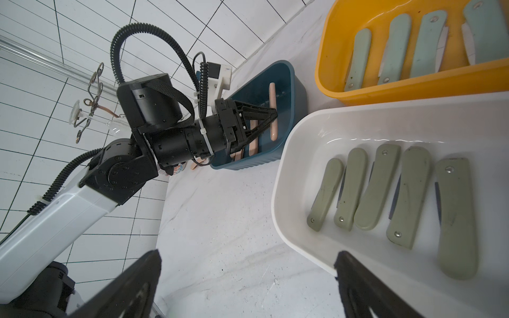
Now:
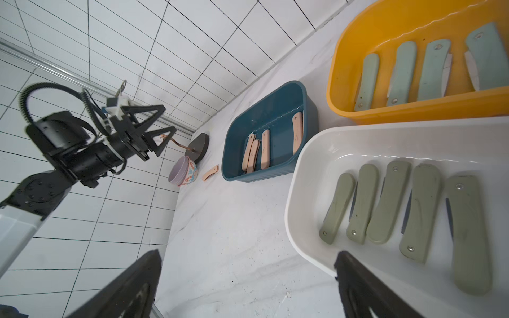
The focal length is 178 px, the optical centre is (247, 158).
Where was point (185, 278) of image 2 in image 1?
[176, 267]
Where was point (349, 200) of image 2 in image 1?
[337, 186]
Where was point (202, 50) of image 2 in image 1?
[185, 29]
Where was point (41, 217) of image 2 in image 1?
moved
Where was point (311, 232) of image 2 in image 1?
[299, 220]
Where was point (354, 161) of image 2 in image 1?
[343, 145]
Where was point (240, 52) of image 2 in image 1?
[226, 30]
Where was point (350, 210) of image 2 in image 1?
[338, 197]
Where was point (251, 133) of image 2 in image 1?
hidden
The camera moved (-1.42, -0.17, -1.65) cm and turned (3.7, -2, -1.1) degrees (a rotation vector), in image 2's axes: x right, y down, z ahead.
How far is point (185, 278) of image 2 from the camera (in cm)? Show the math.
In image 1: (176, 267)
Lens distortion: small, but non-square pixels can throw off triangulation
Estimated depth ≈ 55.5 cm
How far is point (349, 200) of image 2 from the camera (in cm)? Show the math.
In image 1: (337, 186)
Lens distortion: small
Corrected for the turn = (337, 186) rotated by (-3.7, 2, 1.1) degrees = (345, 200)
Disparity in x = 345 - 349 = -4 px, too small to triangulate
Estimated depth ≈ 25.3 cm
